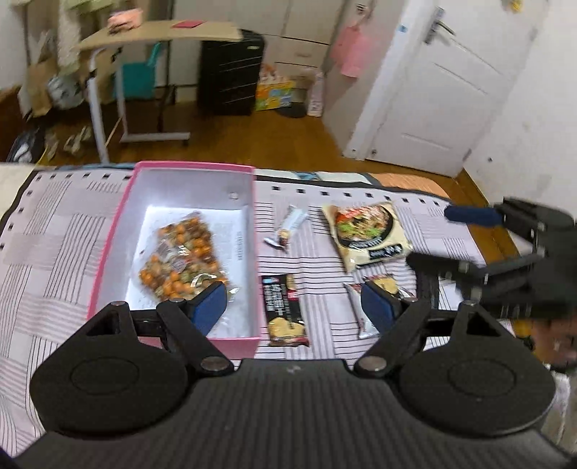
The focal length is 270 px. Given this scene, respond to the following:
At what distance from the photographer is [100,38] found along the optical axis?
580 mm

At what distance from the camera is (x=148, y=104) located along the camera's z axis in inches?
50.77

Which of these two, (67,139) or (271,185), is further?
(67,139)

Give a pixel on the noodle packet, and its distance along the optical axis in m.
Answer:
(367, 235), 0.485 m

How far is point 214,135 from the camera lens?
138.5 centimetres

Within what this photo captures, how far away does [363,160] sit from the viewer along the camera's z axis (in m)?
1.564

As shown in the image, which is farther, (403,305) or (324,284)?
(324,284)

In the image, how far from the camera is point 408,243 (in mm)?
491

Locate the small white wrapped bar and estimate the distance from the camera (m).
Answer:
(290, 229), 0.475 m

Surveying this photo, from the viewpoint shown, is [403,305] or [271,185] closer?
[403,305]

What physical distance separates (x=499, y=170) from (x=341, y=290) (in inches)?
65.77

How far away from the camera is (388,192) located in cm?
64.7

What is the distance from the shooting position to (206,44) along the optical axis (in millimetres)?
1139

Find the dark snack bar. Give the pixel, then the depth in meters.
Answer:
(284,310), 0.384 meters

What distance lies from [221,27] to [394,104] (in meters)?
0.954

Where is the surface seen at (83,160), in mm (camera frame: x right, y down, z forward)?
(-1048, -315, 1031)

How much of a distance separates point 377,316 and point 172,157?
1.298m

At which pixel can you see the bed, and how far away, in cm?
(65,231), 36.8 cm

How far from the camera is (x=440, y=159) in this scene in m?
1.613

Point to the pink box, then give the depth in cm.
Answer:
[111, 248], 30.1 cm

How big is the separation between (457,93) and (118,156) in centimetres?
186.2

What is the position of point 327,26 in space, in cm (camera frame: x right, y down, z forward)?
(23.5, -127.7, 141.2)
